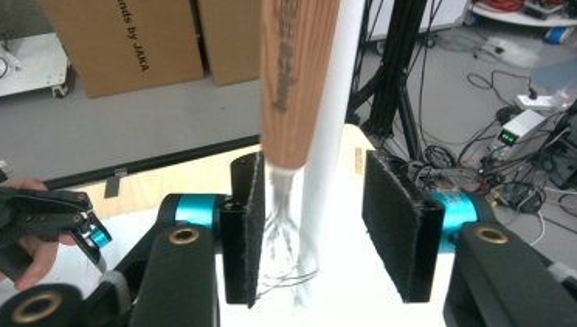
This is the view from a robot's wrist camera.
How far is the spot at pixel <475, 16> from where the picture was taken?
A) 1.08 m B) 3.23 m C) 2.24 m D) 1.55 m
C
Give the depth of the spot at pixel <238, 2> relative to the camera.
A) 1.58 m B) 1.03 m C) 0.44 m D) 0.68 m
A
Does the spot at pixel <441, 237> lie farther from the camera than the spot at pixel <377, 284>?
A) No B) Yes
A
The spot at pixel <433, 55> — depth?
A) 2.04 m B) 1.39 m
A
